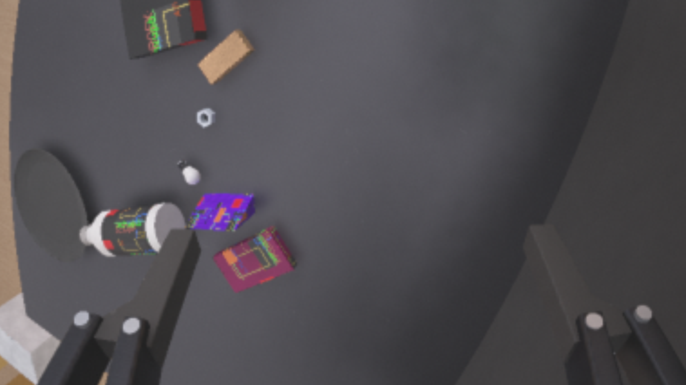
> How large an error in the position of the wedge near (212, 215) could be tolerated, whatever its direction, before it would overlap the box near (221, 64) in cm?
14.0 centimeters
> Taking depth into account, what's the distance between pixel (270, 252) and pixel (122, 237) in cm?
20.5 centimeters
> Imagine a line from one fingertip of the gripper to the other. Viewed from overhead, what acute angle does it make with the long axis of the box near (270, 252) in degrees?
29°
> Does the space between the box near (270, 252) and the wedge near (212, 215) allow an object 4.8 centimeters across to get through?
no
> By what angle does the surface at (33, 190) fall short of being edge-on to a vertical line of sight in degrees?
88°
